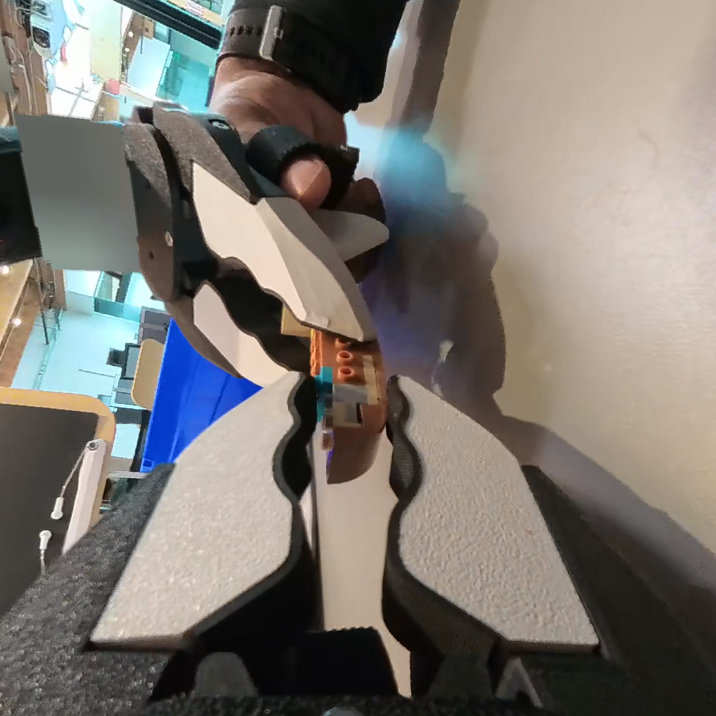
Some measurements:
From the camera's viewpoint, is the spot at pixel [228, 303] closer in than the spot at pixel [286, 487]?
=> No
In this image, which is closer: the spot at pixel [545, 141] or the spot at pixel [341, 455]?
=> spot at pixel [341, 455]
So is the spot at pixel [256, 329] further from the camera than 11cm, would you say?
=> Yes
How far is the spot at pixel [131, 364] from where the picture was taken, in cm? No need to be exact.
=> 268
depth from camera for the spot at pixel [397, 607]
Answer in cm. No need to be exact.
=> 7
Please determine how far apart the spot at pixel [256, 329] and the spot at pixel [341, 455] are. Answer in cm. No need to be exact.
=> 8
